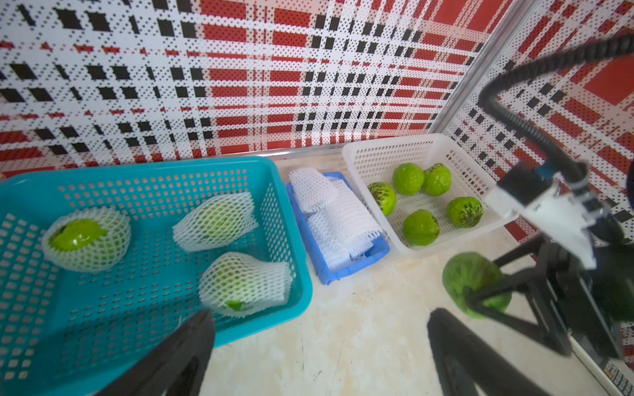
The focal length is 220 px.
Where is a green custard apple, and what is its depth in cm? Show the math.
Pixel: (381, 191)
Edge pixels: (376, 182), (393, 210)
Size in pixels = √((393 − 376)² + (210 − 182)²) = 33 px
True size ≈ 6.5 cm
Distance from the camera = focal length × true size ÷ size in pixels = 220 × 6.5 ÷ 33 = 43.3 cm
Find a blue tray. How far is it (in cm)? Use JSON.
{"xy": [379, 249], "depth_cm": 41.9}
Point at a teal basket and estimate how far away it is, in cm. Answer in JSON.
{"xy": [82, 323], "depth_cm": 29.4}
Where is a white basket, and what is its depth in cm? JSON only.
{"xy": [373, 158], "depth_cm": 53.8}
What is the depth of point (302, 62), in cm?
46.8
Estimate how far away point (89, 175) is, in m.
0.311
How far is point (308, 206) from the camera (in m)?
0.387
